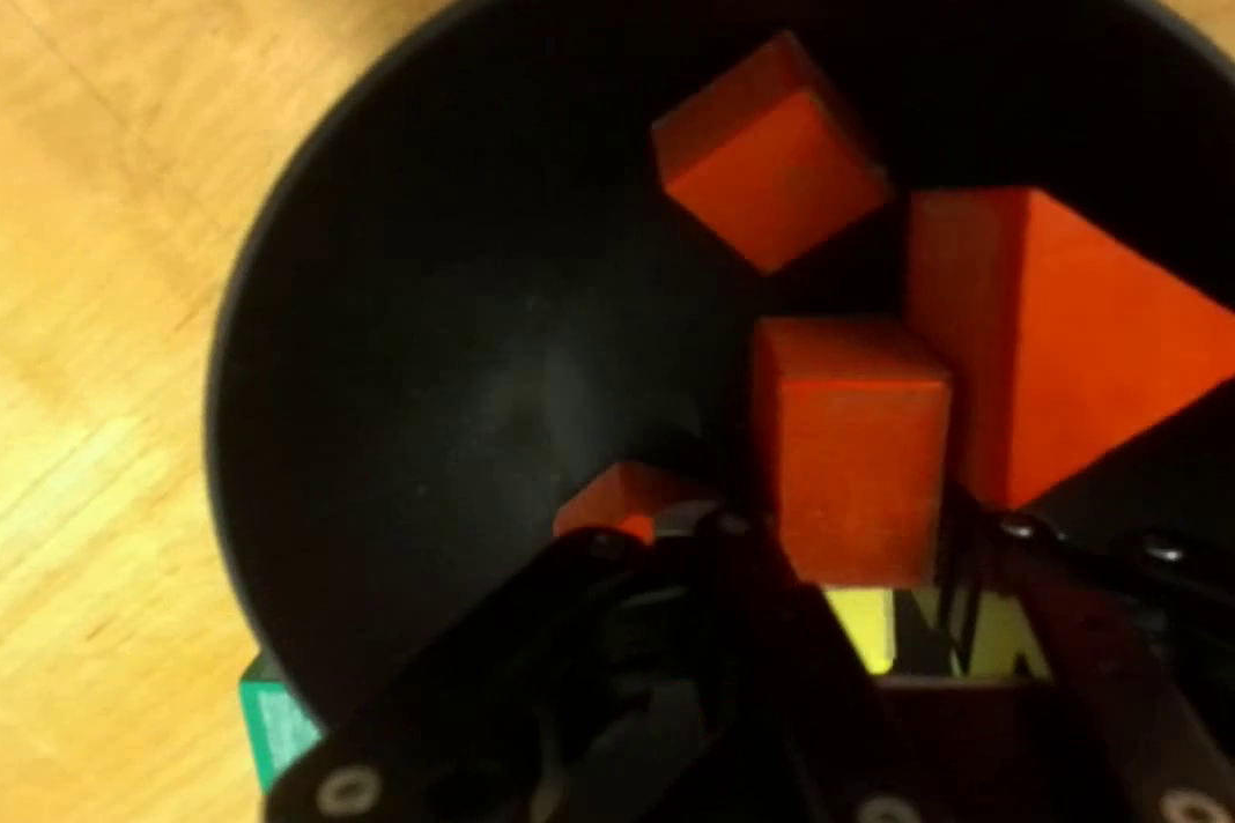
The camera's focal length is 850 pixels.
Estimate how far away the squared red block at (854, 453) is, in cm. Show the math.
True span ~ 3.0 cm
Edge pixels: (766, 453), (946, 453)
Apparent span = 946 - 766 = 180 px
Depth = focal length * true span / apparent span = 850 * 3.0 / 180 = 14.2 cm
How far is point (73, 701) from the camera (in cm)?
23.6
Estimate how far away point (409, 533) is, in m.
0.162
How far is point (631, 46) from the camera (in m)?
0.125
